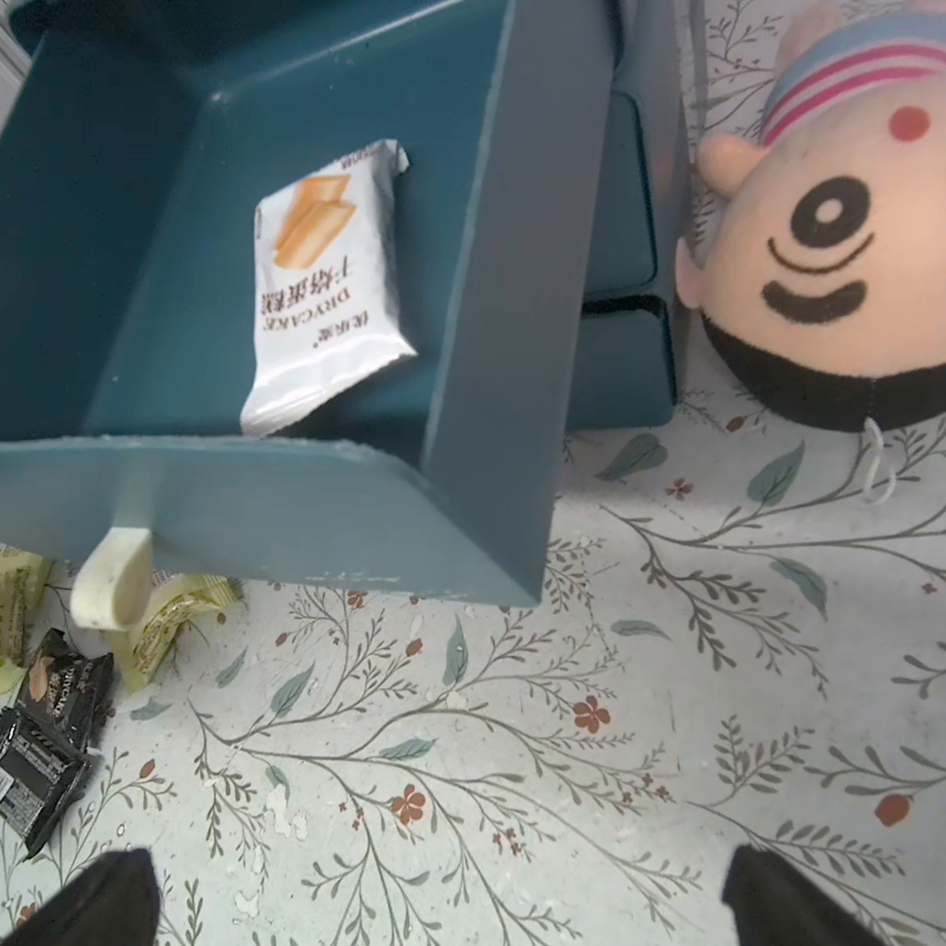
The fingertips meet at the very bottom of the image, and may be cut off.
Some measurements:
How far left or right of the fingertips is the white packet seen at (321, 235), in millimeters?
That's 35 millimeters to the left.
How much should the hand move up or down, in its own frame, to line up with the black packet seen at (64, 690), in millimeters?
The gripper should go 154 millimeters down.
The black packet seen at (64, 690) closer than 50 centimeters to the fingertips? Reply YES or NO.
YES
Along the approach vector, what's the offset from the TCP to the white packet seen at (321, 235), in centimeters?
Around 13.1 centimeters to go.
